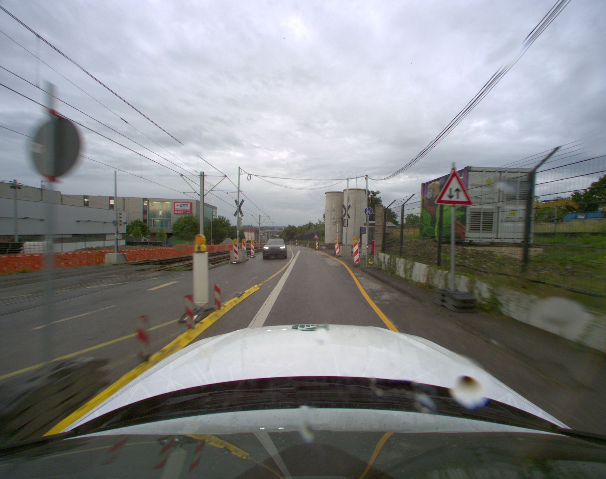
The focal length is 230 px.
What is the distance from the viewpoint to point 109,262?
1594 centimetres

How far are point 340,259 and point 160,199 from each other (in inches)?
3177

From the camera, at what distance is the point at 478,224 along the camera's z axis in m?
7.96

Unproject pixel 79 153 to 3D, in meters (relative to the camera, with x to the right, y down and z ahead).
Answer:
(-2.19, -0.80, 2.18)

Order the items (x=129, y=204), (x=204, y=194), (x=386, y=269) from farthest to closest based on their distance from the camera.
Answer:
(x=129, y=204) → (x=204, y=194) → (x=386, y=269)

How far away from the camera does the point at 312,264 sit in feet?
44.3

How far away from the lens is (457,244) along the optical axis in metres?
8.57

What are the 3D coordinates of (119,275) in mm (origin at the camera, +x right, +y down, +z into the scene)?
(-8158, 1598, 9864)

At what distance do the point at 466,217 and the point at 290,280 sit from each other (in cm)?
657

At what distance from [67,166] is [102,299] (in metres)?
5.45

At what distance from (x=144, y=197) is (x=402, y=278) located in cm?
9071

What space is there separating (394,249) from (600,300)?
269 inches

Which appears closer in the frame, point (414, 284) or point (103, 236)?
point (414, 284)

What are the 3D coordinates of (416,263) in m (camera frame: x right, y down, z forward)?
(3.61, 0.82, 7.46)

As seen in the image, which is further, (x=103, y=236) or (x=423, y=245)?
(x=103, y=236)

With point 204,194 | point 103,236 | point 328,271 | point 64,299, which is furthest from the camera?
point 103,236

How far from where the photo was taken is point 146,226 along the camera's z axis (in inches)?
2553

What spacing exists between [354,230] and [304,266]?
21568mm

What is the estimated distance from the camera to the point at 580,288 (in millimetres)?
3623

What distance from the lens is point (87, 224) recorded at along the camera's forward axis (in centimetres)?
3812

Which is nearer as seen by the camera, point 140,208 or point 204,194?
point 204,194

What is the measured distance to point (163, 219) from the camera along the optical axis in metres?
77.8

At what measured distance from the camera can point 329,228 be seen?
3591 cm
